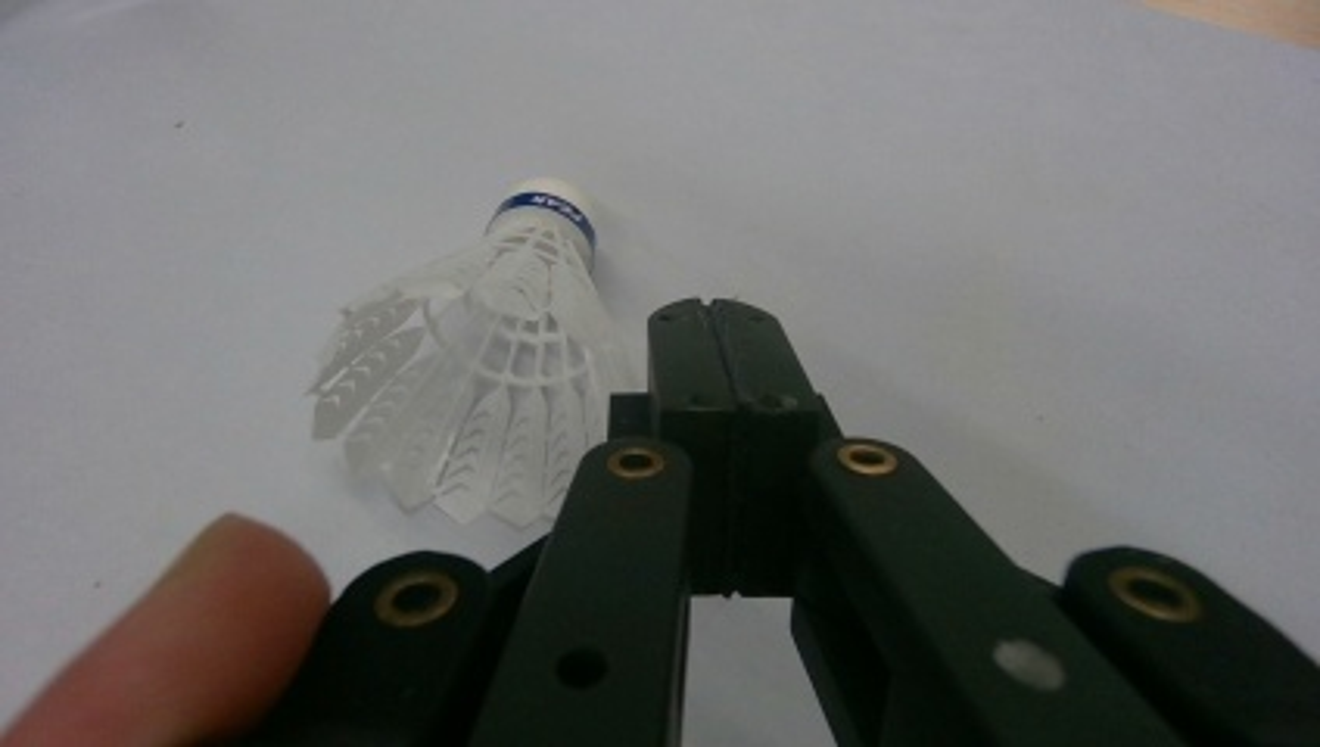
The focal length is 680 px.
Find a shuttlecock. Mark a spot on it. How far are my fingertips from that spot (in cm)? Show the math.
Where the fingertips would meet: at (712, 412), depth: about 11.2 cm
Shuttlecock: at (456, 437), depth: about 15.4 cm
Forward = object depth - fingertip depth = 15.4 - 11.2 = 4.2 cm
Right of the fingertips: about -5.5 cm
Down from the fingertips: about 0.8 cm
Distance = sqrt(forward^2 + right^2 + down^2) = sqrt(4.2^2 + (-5.5)^2 + 0.8^2) = 7.0 cm
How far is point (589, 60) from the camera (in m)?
0.224
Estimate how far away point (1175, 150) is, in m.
0.192
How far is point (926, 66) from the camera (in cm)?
21.5
